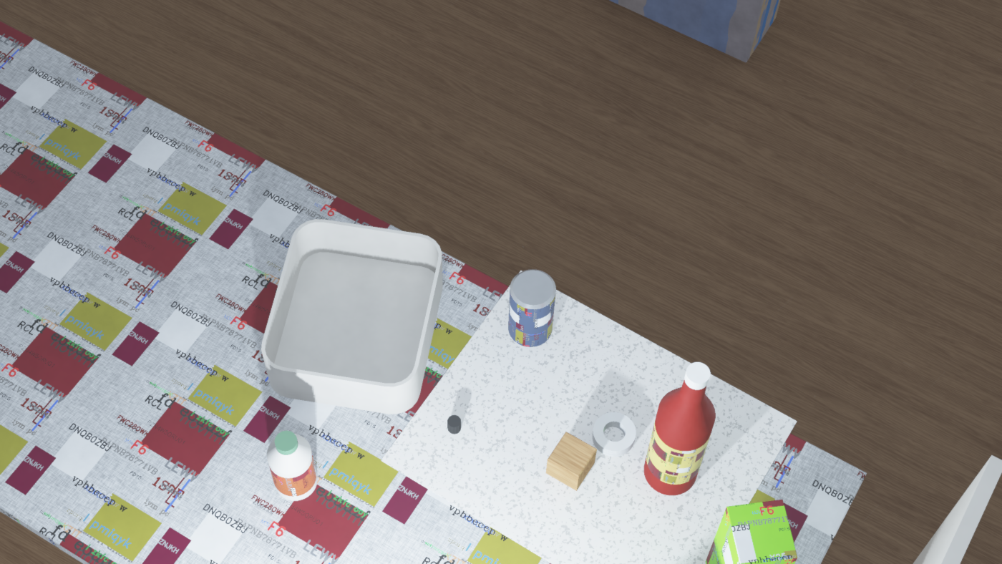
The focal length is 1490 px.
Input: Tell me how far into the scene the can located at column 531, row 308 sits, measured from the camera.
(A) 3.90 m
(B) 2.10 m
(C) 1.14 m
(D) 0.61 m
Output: (B)
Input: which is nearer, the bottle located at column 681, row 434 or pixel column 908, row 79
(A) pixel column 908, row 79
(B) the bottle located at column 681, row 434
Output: (B)
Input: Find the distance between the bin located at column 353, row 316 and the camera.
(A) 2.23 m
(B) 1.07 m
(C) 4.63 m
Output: (A)
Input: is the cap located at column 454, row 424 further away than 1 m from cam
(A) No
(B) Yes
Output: (B)
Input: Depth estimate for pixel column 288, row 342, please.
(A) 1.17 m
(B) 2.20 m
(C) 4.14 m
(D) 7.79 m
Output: (B)
